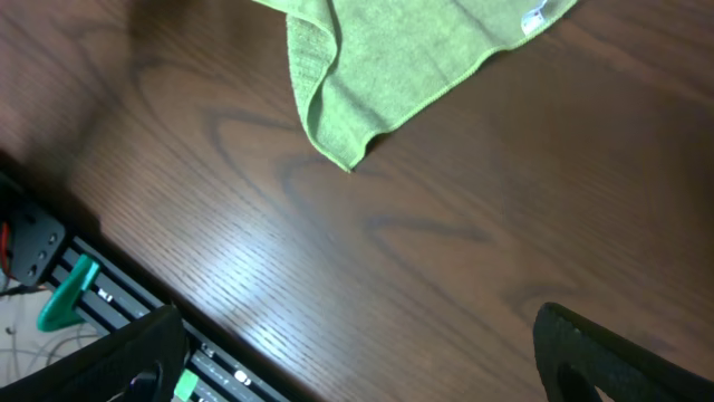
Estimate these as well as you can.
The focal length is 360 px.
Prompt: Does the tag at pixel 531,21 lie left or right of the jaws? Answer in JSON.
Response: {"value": "right"}

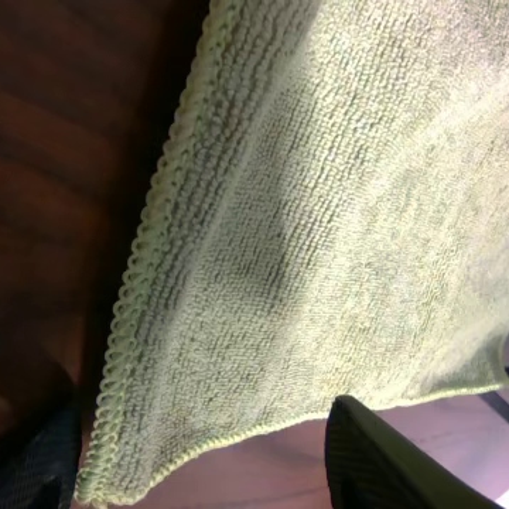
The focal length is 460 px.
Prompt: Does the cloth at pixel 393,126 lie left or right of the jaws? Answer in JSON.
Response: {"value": "right"}

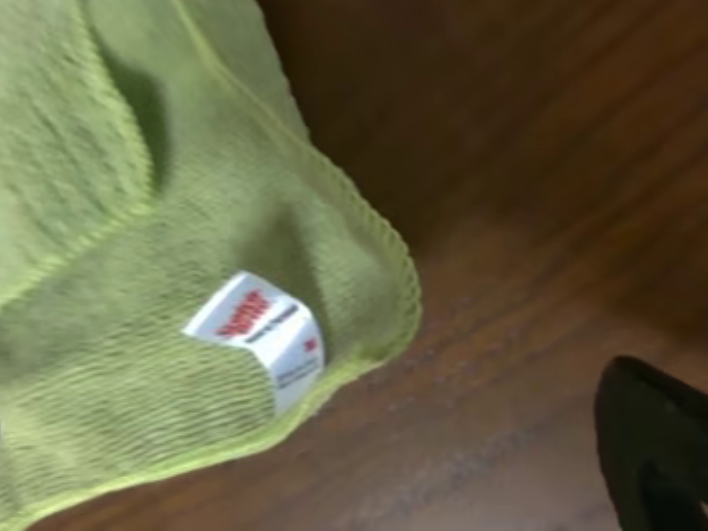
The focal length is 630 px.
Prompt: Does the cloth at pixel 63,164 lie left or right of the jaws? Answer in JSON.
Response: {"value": "left"}

